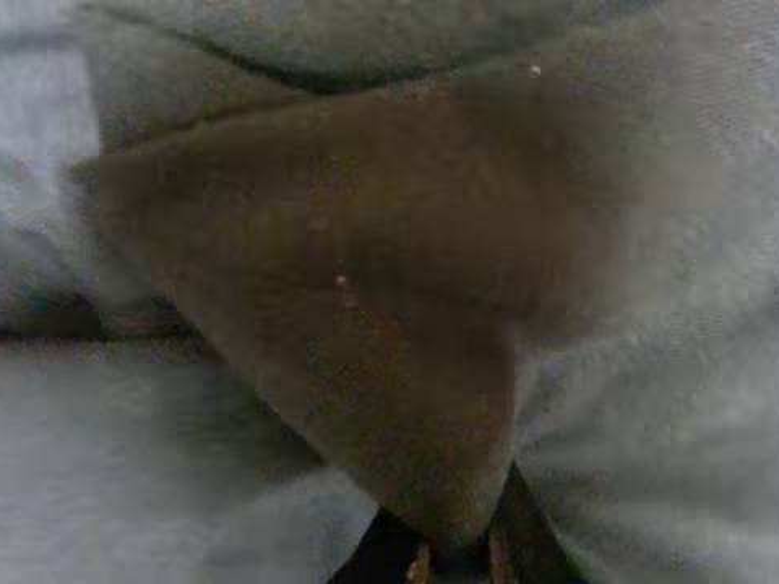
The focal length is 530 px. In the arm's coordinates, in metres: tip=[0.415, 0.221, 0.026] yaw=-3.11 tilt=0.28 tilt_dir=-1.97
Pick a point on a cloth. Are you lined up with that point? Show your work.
Cloth: pixel (745, 395)
Spot straight below the gripper: (456, 483)
Gap right in the image: about 0.070 m
Gap up in the image: about 0.005 m
Image right, in the arm's axes = (cos(yaw), sin(yaw)) = (cos(-3.11), sin(-3.11)) = (-1.000, -0.032)
Image up, in the arm's axes = (-sin(yaw), cos(yaw)) = (0.032, -1.000)
Move = gap right * image right + gap up * image up = 0.070 * (-1.000, -0.032) + 0.005 * (0.032, -1.000) = (-0.070, -0.007) m
Target = tip + move = (0.415, 0.221) + (-0.070, -0.007) = (0.345, 0.214) m
Length of the move = sqrt((-0.070)^2 + (-0.007)^2) = 0.070 m
Lined up (within 0.02 m)? 0.070 >= 0.02, so no
